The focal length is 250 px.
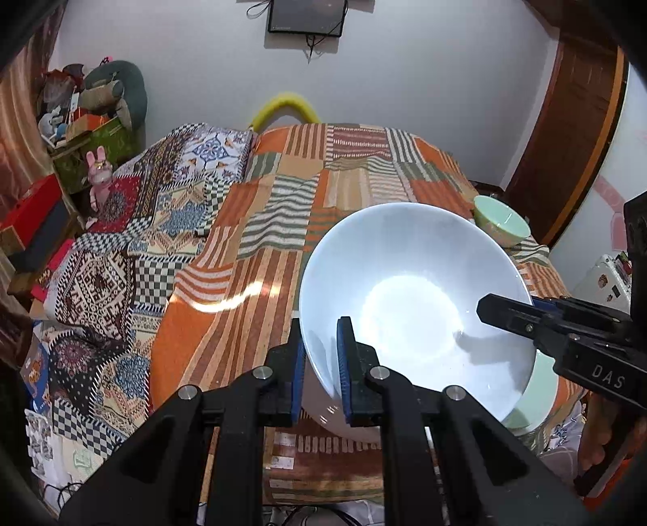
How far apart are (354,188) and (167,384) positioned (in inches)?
18.90

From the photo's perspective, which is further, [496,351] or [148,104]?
[148,104]

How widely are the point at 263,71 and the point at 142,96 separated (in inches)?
28.76

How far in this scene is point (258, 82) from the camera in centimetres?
112.6

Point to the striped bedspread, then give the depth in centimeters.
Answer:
(259, 307), 28.8 centimeters

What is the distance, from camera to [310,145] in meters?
0.70

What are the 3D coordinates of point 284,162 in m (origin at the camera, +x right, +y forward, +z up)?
(-0.107, 0.618, 0.263)

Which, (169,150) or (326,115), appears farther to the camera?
(326,115)

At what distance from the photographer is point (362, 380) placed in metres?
0.08

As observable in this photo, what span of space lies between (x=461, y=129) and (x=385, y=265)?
6.625 ft

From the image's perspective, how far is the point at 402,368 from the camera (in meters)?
0.14

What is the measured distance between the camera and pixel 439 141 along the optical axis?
1619 millimetres

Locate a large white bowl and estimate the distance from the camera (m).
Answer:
(412,307), 0.162 m

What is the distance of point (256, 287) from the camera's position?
308mm

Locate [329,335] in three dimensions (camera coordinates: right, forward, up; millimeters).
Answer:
(3, 126, -38)

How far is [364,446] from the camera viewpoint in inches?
7.11

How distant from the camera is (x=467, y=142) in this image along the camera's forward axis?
163.6cm

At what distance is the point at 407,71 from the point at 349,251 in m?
1.67

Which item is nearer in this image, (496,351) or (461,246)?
(496,351)
